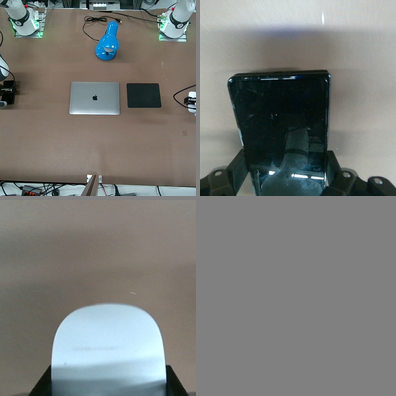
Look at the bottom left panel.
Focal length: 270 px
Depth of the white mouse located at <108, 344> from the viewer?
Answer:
around 0.144 m
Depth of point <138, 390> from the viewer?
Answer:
around 0.143 m
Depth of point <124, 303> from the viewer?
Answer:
around 0.289 m
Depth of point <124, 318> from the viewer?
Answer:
around 0.145 m
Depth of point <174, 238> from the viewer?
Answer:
around 0.259 m
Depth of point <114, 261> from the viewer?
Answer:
around 0.274 m
